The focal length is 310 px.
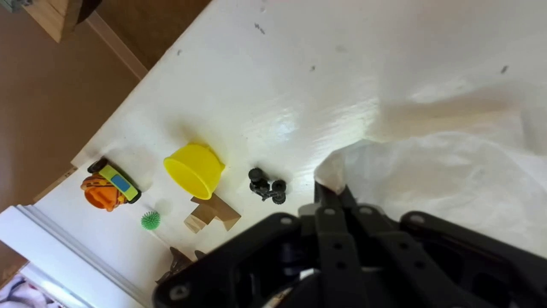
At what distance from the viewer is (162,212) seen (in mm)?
653

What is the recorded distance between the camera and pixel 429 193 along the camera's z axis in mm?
179

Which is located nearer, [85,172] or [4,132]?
[85,172]

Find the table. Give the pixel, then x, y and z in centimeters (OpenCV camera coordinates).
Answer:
(278, 86), at (0.2, -4.6, 20.7)

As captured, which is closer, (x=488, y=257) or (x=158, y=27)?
(x=488, y=257)

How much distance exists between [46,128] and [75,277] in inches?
45.48

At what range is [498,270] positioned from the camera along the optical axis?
0.097 meters

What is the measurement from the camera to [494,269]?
0.321 feet

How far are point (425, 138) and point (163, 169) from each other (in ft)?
1.231

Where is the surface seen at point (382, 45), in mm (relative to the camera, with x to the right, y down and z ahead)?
(51, -53, 150)

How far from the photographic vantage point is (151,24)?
1.672 metres

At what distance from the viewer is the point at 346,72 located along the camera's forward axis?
17.2 centimetres

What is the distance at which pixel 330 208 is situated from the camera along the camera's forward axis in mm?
129

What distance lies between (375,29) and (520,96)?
0.068 meters

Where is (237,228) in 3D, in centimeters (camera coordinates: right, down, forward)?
(-5.8, 10.8, 46.9)

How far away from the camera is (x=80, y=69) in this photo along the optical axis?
5.657ft

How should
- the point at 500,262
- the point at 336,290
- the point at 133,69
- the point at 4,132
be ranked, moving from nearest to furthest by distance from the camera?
1. the point at 336,290
2. the point at 500,262
3. the point at 4,132
4. the point at 133,69

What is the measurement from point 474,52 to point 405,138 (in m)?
0.055
